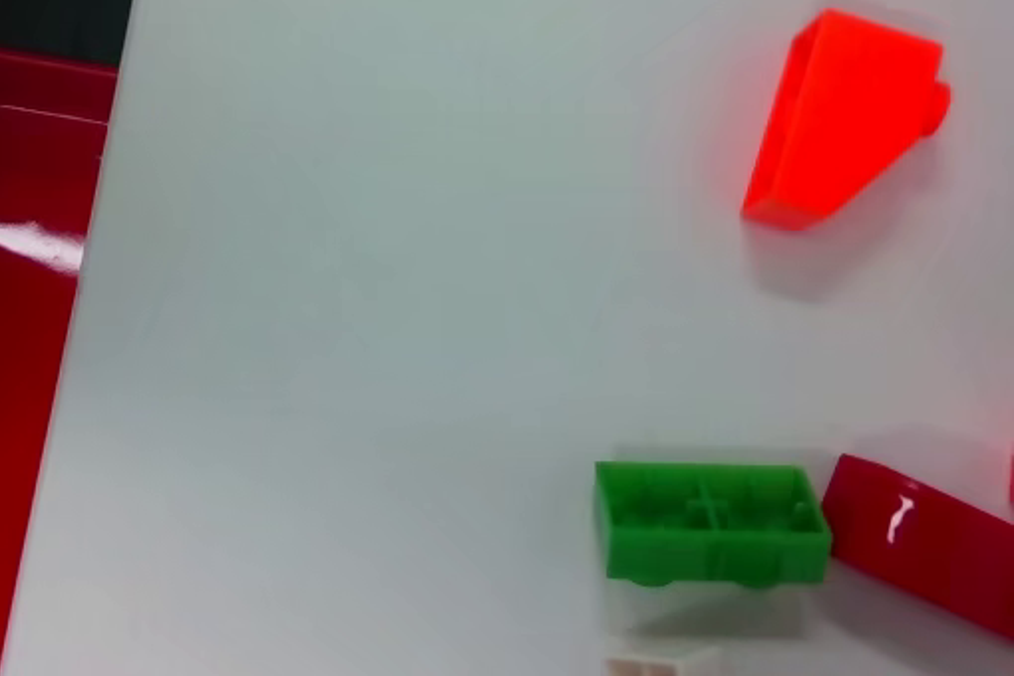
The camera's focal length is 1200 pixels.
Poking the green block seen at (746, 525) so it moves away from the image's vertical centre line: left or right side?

Left.

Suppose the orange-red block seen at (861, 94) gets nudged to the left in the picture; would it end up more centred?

Yes.

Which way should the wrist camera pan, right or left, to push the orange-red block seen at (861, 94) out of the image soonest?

Left.

